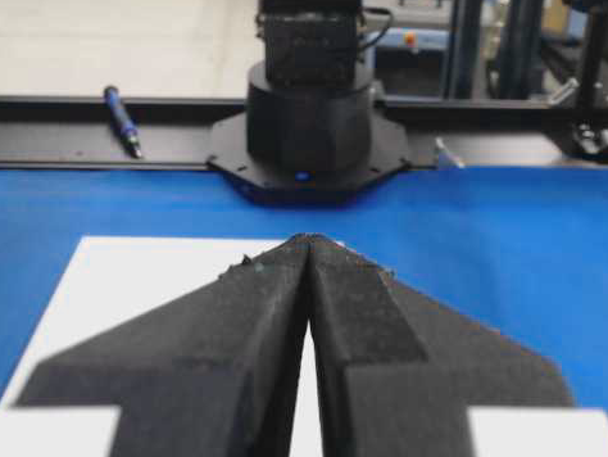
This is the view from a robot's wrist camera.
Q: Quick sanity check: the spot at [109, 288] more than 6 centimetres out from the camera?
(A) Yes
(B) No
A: (A) Yes
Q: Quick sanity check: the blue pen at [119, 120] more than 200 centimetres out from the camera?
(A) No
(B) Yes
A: (A) No
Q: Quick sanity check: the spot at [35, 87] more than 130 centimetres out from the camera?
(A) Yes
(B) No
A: (A) Yes
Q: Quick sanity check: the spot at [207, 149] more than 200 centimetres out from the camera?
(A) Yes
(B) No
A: (B) No
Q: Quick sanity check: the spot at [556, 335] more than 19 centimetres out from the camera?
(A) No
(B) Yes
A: (A) No
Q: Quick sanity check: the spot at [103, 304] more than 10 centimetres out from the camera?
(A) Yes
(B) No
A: (A) Yes
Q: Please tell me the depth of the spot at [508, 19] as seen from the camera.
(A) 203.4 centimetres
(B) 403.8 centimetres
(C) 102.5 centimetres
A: (A) 203.4 centimetres
